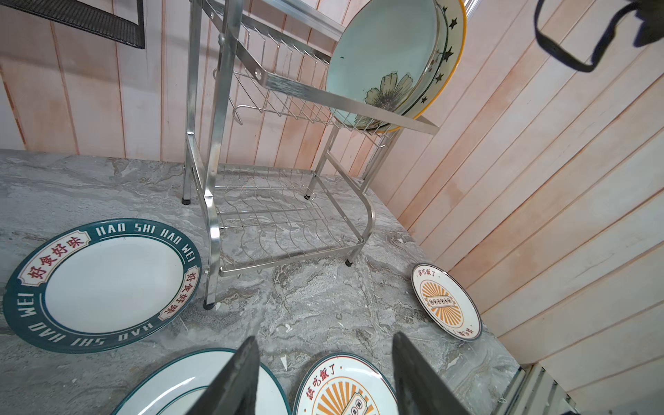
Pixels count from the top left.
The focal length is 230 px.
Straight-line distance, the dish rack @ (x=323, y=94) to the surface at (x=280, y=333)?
Taking depth into account, the dish rack @ (x=323, y=94) and the surface at (x=280, y=333) are 33.3 centimetres apart.
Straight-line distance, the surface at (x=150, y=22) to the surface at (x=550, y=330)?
Taking depth into account, the surface at (x=150, y=22) and the surface at (x=550, y=330) are 103.0 centimetres apart.
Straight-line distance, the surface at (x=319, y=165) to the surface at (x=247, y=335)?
Taking depth into account, the surface at (x=319, y=165) and the surface at (x=247, y=335) are 39.7 centimetres apart.
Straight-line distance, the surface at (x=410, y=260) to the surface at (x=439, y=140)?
Taking depth into account, the surface at (x=410, y=260) and the surface at (x=439, y=140) are 37.8 centimetres apart.
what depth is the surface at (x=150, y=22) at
From where the picture was taken, the surface at (x=150, y=22) is about 39.6 centimetres away.
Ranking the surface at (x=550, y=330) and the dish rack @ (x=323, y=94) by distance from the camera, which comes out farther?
Between the dish rack @ (x=323, y=94) and the surface at (x=550, y=330), the one that lies farther from the camera is the surface at (x=550, y=330).
